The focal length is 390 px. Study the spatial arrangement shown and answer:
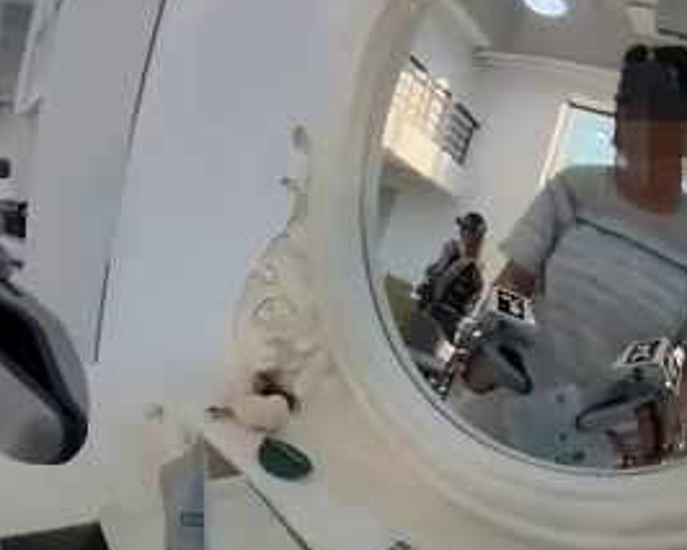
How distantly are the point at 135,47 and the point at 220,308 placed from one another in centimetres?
82.2

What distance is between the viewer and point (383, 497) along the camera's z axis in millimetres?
342

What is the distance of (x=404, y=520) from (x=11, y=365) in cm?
34.1

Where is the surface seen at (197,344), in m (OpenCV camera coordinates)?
(-0.248, 0.114, 0.637)

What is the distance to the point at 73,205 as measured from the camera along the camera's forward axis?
915 millimetres

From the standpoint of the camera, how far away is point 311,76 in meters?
0.54

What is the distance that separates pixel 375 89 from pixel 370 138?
0.06 metres

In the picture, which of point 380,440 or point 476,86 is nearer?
point 380,440

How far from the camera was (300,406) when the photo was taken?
44.8 cm

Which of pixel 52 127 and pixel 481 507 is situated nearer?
pixel 481 507

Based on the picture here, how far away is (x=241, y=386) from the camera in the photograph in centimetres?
43.0

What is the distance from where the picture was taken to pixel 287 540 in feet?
0.85

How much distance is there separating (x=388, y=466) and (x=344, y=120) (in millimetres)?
365

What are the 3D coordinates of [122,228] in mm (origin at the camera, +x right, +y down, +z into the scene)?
(-583, -158, 977)

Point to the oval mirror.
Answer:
[641,207]

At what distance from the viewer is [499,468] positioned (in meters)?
0.30

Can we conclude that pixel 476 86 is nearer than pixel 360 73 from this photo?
No

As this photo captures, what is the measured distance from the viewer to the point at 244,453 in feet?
1.10
